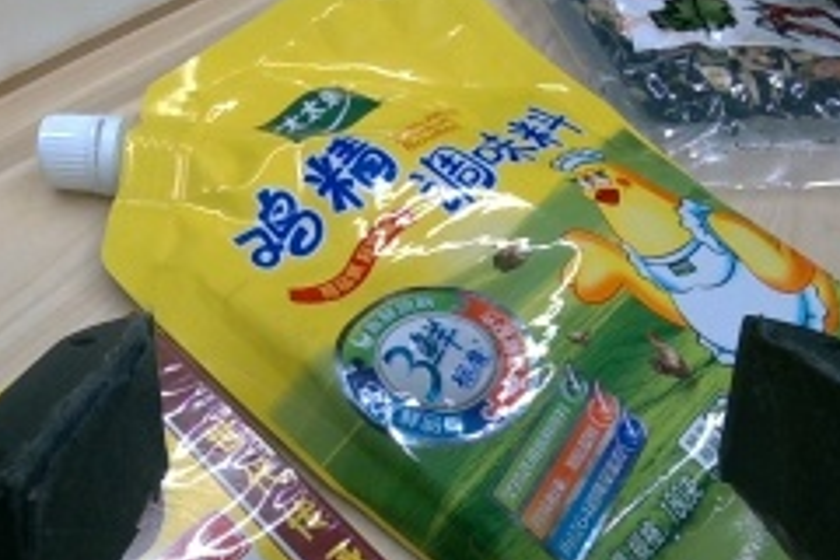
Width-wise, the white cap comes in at 2.0 cm.
